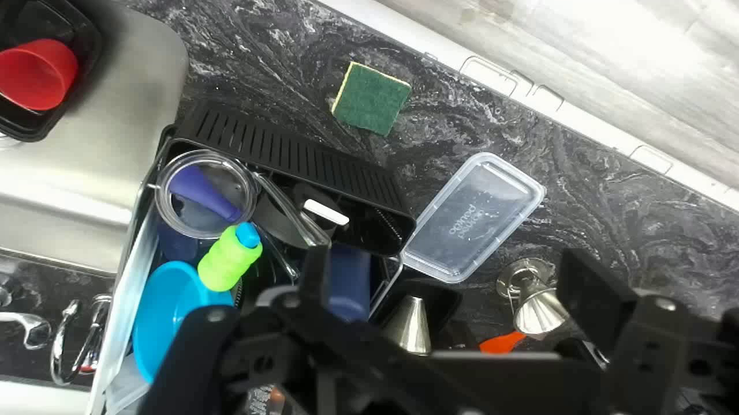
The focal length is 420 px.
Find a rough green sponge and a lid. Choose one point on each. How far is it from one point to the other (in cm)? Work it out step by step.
Rough green sponge: at (373, 94), depth ~ 52.2 cm
Lid: at (488, 197), depth ~ 64.8 cm
Gap across the image ~ 21.7 cm
Depth gap = 64.8 - 52.2 = 12.6 cm
Straight-line distance = sqrt(gap across the image**2 + depth gap**2) = sqrt(21.7**2 + 12.6**2) = 25.1 cm
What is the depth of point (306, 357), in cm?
10.7
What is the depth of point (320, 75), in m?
0.514
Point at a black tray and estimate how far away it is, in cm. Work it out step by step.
Position in the image: (298, 160)
Edges: (176, 132), (414, 225)
Size in the image = sqrt((414 - 176)**2 + (225 - 132)**2) = 256 px
Physical size ~ 25.1 cm
Distance from the camera = focal length * physical size / size in the image = 420 * 25.1 / 256 = 41.2 cm
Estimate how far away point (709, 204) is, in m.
0.729
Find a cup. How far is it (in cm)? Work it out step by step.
Position in the image: (39, 65)
Edges: (39, 39), (39, 110)
Size in the image = 110 - 39 = 71 px
Physical size ~ 9.1 cm
Distance from the camera = focal length * physical size / size in the image = 420 * 9.1 / 71 = 53.8 cm
